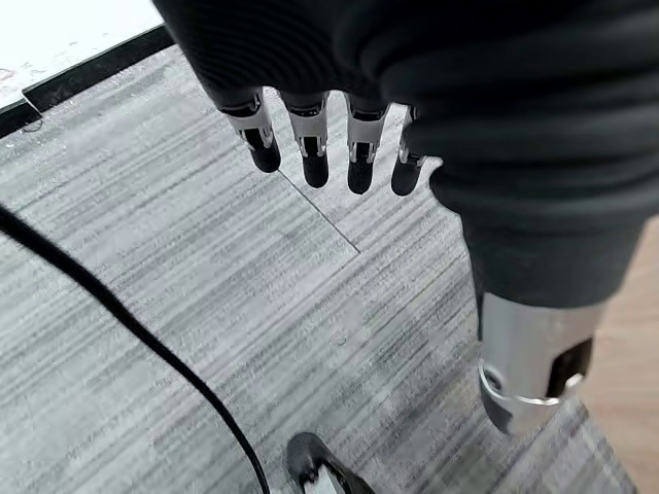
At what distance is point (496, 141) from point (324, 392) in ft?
1.56

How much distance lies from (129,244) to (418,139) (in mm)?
611

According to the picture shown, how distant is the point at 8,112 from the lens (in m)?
0.62

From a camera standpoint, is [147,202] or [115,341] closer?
[115,341]

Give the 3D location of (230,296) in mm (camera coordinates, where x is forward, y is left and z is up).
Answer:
(521, 172, -51)

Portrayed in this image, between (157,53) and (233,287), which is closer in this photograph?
(233,287)

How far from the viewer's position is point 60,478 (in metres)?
0.42

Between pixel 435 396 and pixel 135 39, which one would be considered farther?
pixel 135 39

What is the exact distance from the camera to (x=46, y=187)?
0.58 metres

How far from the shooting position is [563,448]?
46.3 centimetres

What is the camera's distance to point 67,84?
0.65 m

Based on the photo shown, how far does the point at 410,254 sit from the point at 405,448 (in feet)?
0.97

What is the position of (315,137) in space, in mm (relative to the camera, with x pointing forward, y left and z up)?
(158, 10, 63)

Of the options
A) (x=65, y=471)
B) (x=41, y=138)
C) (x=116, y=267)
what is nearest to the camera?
(x=65, y=471)

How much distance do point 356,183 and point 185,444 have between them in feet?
1.46

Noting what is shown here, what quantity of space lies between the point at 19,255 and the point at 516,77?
740mm

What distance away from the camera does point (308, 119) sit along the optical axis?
141 millimetres

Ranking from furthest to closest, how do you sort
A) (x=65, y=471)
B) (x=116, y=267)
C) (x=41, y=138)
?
(x=41, y=138) → (x=116, y=267) → (x=65, y=471)

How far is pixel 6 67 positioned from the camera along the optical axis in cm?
57.4

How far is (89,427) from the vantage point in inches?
17.55

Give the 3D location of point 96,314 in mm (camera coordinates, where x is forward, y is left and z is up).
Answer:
(504, 374, -77)

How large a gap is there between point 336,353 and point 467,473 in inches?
9.51

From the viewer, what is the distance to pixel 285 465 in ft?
1.44
